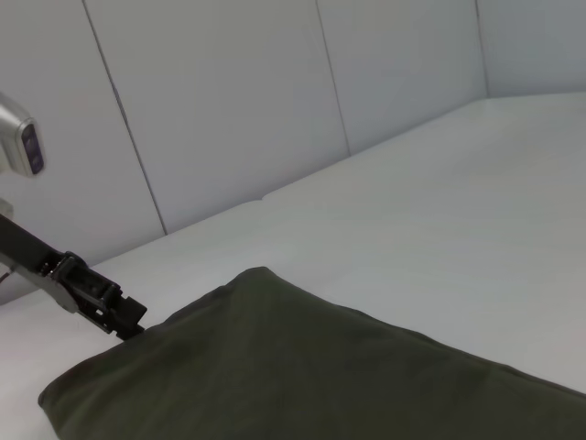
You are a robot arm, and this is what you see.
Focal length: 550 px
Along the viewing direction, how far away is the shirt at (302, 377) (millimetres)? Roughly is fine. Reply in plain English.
The shirt at (302, 377) is at a depth of 401 mm.
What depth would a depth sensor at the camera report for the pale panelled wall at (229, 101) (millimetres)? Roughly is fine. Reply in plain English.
Along the camera's viewing axis, the pale panelled wall at (229, 101) is 894 mm out.
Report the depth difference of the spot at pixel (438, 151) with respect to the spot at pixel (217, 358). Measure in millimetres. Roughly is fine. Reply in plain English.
Compared with the spot at pixel (217, 358), the spot at pixel (438, 151) is farther from the lens by 453 mm.
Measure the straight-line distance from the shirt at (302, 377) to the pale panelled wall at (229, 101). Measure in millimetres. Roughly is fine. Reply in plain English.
Measured point to point, the shirt at (302, 377) and the pale panelled wall at (229, 101) are 591 mm apart.
